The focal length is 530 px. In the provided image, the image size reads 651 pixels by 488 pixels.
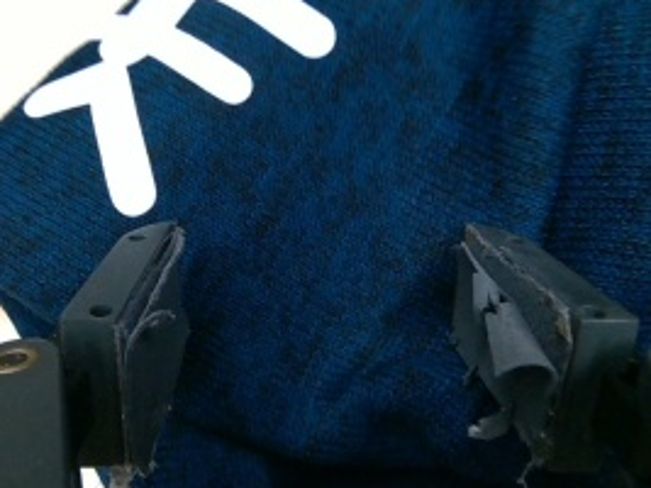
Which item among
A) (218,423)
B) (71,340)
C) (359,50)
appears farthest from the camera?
(359,50)

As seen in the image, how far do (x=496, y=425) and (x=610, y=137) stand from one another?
57mm

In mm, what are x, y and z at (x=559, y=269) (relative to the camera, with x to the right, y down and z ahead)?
(35, 4, 83)

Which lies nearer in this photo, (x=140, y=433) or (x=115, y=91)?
(x=140, y=433)

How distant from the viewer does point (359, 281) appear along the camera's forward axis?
3.93 inches

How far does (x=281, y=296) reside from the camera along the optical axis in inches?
3.86

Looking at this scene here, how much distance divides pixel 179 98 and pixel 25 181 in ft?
0.116

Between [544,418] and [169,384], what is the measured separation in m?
0.055

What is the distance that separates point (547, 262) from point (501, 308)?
10 mm

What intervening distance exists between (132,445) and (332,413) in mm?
38

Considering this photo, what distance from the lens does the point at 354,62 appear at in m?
0.115

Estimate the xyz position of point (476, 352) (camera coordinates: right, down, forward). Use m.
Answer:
(0.025, 0.019, 0.094)

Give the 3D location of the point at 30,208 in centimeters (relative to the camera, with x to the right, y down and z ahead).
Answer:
(-5.4, -0.6, 9.1)

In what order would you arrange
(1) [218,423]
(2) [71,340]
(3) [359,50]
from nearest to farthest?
(2) [71,340] → (1) [218,423] → (3) [359,50]

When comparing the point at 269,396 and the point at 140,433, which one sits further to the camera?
the point at 269,396

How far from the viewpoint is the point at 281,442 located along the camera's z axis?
0.096 m

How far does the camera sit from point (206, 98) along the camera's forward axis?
0.361ft

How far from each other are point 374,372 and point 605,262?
4.7 centimetres

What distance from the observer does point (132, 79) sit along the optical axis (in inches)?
4.34

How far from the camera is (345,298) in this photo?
99 millimetres

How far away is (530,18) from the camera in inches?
4.90

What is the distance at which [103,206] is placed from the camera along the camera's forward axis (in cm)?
9.3
